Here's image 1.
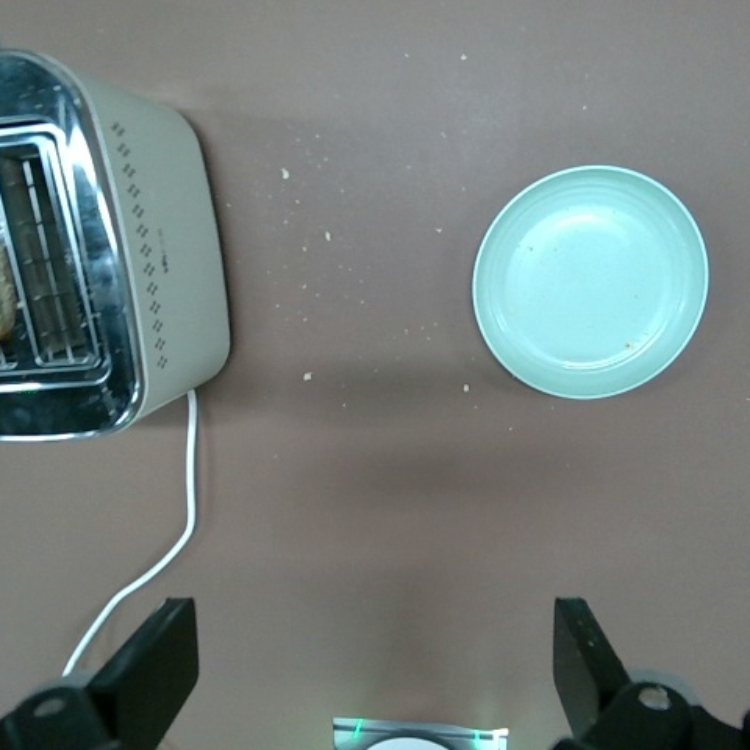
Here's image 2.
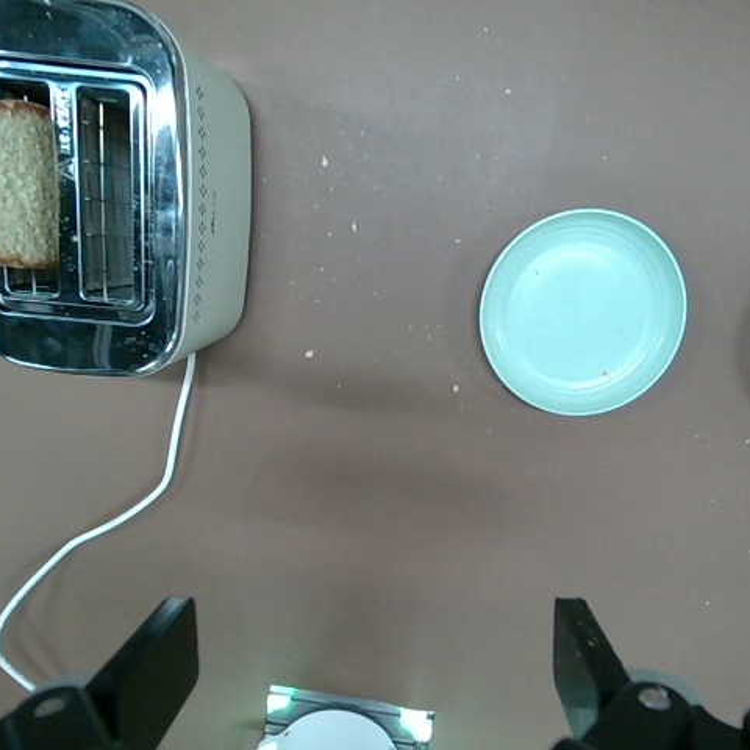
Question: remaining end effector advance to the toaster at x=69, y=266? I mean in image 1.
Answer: Around 9.2 inches forward.

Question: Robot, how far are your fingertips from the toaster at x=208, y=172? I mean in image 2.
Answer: About 14.9 inches straight-line.

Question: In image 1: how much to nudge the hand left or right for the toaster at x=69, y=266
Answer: It comes to 8.4 inches left.

